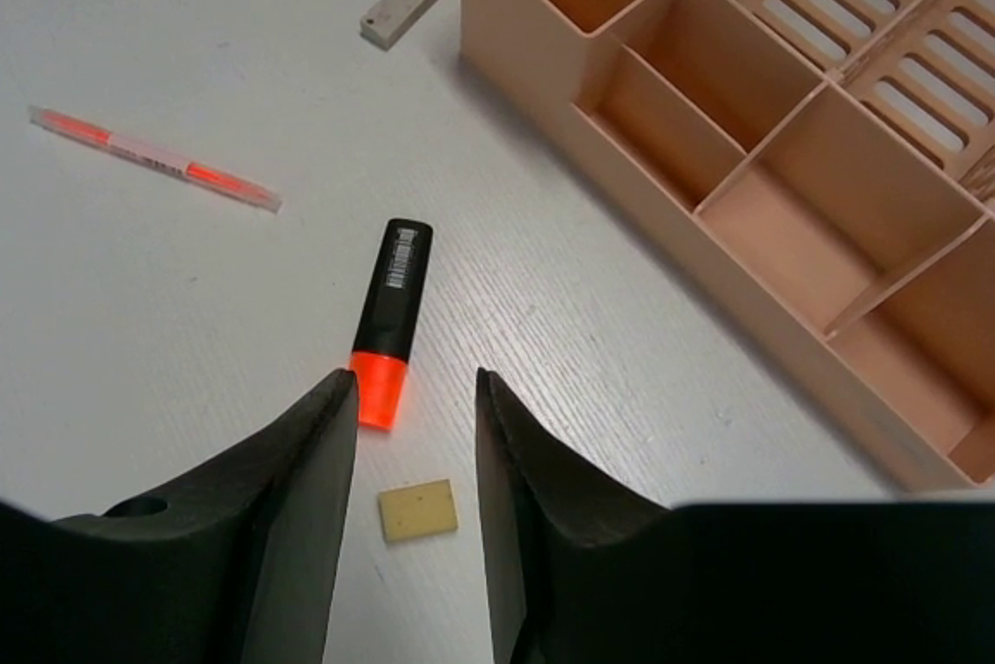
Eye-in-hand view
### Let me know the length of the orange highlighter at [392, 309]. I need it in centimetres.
10.2 cm

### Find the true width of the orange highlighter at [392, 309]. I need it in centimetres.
2.6 cm

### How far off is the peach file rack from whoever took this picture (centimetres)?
30.2 cm

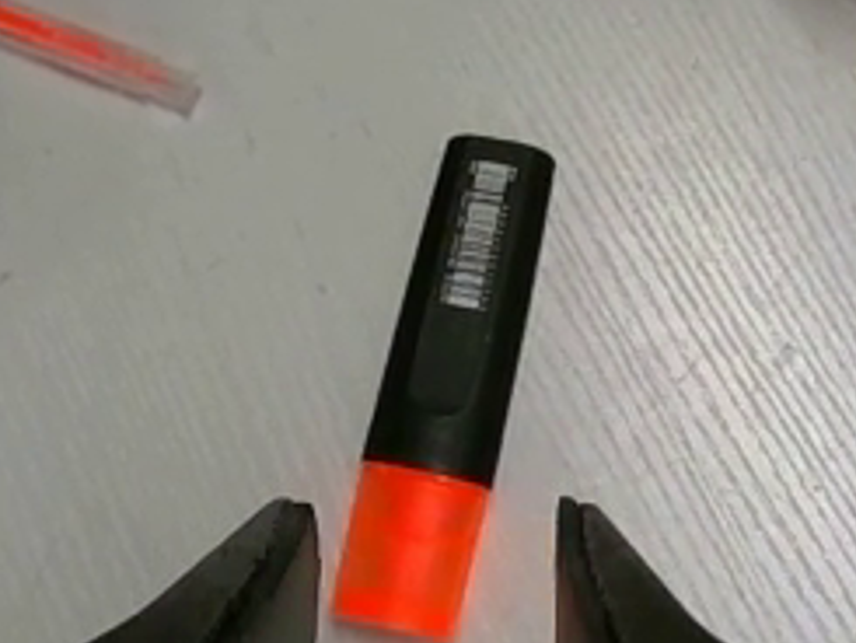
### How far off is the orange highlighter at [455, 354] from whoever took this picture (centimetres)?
28.0 cm

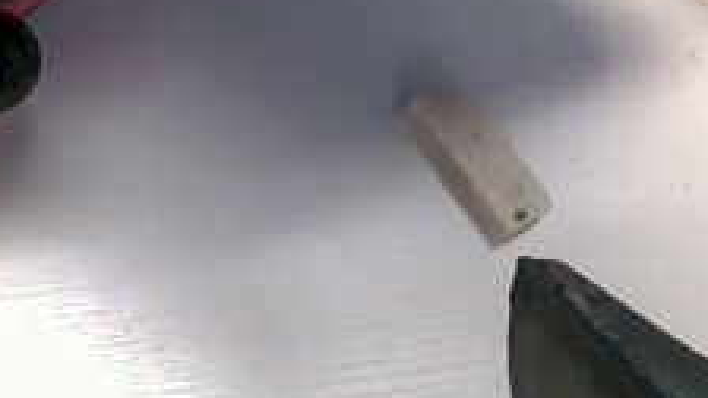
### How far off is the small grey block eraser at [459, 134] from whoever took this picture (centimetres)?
40.4 cm

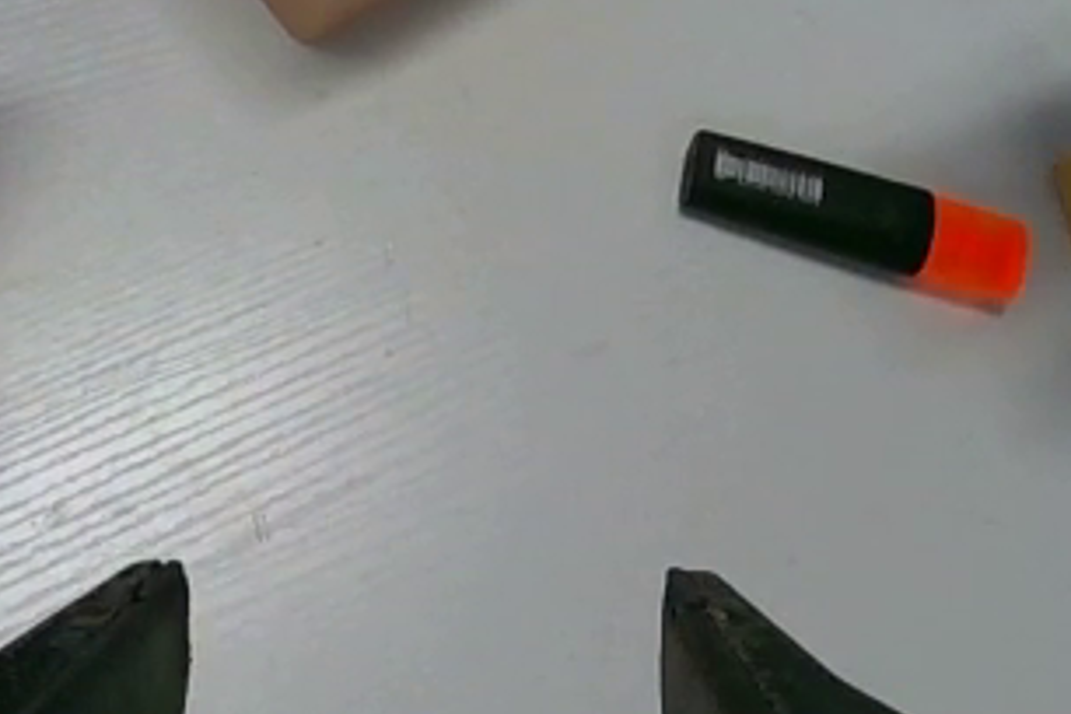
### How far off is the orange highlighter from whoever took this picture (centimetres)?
39.7 cm

